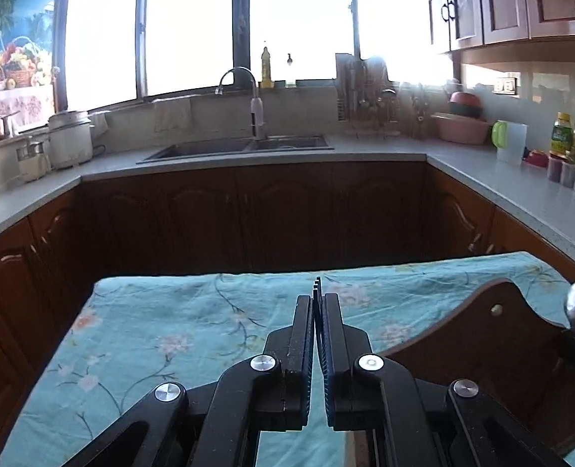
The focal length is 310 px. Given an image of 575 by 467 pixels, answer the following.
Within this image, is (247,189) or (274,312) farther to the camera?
(247,189)

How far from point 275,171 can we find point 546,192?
0.89m

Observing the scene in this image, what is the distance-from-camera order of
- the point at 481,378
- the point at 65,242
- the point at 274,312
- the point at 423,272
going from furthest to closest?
1. the point at 65,242
2. the point at 423,272
3. the point at 274,312
4. the point at 481,378

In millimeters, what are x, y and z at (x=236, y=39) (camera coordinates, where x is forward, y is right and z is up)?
(1497, -309, 1092)

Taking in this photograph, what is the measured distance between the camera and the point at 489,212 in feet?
2.18

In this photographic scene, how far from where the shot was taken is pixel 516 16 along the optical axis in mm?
626

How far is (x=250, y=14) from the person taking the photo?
144.3 cm

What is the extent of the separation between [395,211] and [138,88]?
162.9 centimetres

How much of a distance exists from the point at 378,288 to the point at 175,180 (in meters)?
0.92

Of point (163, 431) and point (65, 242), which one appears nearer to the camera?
point (163, 431)

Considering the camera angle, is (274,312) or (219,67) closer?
(274,312)

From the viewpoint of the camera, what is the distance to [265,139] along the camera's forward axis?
140.9cm

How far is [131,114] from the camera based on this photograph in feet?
4.92

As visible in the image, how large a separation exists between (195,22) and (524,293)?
1958 mm

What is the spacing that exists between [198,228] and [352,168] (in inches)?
24.78

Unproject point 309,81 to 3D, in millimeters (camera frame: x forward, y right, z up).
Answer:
(1504, 106, 804)

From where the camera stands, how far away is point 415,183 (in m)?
1.09

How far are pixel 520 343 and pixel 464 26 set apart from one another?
4.733 feet

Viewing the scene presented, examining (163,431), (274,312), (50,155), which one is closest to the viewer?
(163,431)

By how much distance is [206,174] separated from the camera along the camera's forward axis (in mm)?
1097

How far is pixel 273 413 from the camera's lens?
0.222 feet

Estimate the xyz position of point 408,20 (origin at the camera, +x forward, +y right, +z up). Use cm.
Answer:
(141.1, 69.4, 126.7)

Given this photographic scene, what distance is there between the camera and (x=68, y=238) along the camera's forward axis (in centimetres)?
102.1
